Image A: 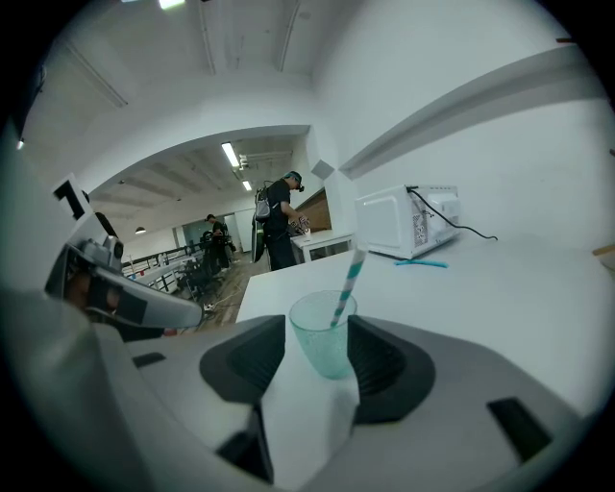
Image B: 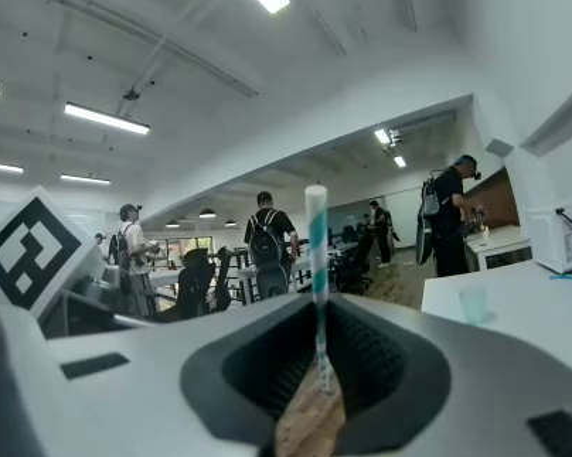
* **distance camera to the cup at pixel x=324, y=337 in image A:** 12 centimetres
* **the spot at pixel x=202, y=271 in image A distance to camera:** 203 centimetres
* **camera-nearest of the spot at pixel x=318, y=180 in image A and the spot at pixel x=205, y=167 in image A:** the spot at pixel x=318, y=180 in image A
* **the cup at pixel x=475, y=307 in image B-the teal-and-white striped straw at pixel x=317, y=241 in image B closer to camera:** the teal-and-white striped straw
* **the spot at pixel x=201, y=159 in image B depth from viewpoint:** 377 centimetres
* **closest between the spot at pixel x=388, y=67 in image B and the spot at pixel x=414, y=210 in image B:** the spot at pixel x=388, y=67 in image B
